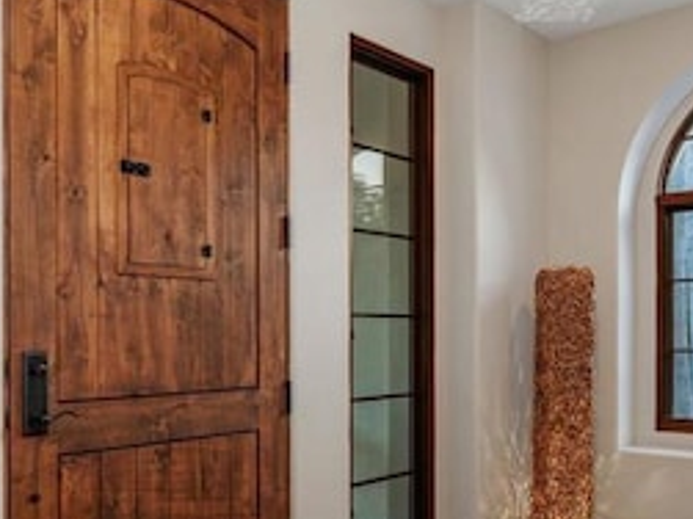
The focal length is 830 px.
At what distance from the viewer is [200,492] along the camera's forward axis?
9.05ft

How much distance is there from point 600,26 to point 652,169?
29.3 inches

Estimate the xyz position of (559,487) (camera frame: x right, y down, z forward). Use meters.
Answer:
(0.97, 1.05, 3.69)

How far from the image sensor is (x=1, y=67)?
2.30 metres

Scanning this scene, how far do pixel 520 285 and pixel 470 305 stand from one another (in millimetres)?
415

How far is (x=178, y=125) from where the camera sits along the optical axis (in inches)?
110

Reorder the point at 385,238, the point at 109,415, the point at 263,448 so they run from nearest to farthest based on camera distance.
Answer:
1. the point at 109,415
2. the point at 263,448
3. the point at 385,238

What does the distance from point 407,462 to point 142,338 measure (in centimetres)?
160

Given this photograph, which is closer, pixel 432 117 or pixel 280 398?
pixel 280 398

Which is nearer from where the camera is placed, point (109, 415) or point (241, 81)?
point (109, 415)

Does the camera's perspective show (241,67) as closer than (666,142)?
Yes

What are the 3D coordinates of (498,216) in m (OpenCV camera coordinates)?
(0.71, -0.19, 3.90)

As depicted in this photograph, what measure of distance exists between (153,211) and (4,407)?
79cm

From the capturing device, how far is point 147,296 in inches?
104

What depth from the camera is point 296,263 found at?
3.13 m

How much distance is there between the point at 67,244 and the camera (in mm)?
2447

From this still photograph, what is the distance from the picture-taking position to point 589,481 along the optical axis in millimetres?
3734

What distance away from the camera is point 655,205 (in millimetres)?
4078

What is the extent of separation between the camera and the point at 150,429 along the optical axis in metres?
2.63

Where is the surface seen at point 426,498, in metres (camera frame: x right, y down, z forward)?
(0.37, 1.10, 3.71)

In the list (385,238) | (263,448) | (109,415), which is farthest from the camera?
(385,238)

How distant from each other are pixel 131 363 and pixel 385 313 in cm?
140

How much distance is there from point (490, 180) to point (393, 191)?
46 cm
